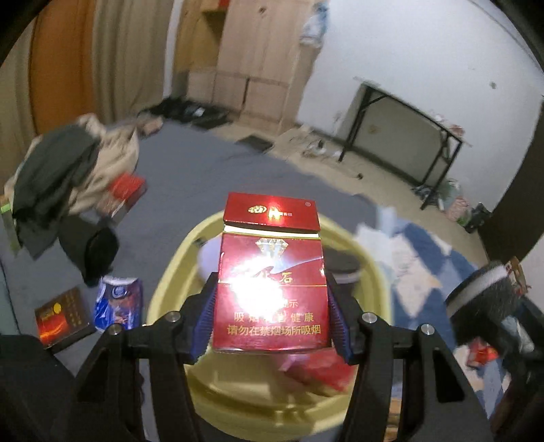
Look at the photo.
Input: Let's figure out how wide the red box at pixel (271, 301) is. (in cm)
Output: I'd put it at 5.4 cm.
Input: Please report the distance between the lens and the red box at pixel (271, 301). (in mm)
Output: Approximately 95 mm.
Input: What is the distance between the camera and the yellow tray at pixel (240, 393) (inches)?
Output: Somewhere near 5.8 in.
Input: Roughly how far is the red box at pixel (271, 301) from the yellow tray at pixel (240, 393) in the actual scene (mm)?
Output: Looks like 135 mm.
